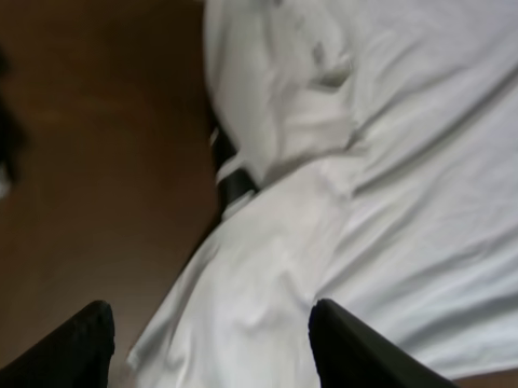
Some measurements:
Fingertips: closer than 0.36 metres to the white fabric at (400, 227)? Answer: Yes.
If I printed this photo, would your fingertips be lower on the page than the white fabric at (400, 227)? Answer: Yes.
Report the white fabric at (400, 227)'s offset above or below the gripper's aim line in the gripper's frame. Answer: Down: 0.089 metres.
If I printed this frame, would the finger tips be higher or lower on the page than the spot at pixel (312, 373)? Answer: Higher.
